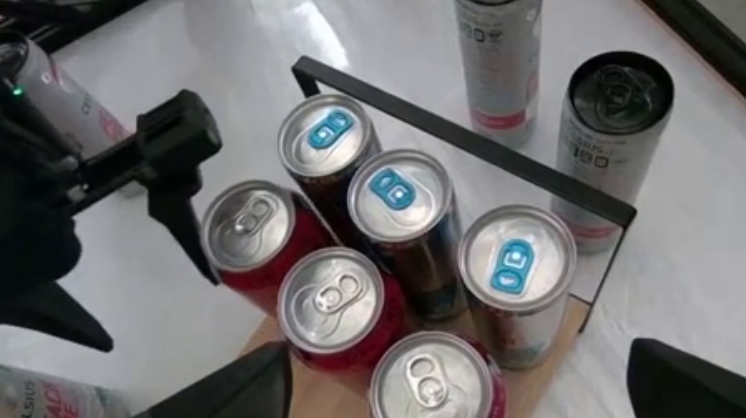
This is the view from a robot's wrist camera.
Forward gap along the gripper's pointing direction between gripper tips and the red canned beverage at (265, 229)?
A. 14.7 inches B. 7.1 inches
B

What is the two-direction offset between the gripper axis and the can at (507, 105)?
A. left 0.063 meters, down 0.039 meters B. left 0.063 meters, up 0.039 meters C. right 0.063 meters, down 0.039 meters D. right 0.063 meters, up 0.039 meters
D

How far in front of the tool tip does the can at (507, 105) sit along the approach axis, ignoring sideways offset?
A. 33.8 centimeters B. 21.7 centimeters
A

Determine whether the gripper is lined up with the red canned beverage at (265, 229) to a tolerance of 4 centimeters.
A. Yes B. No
B

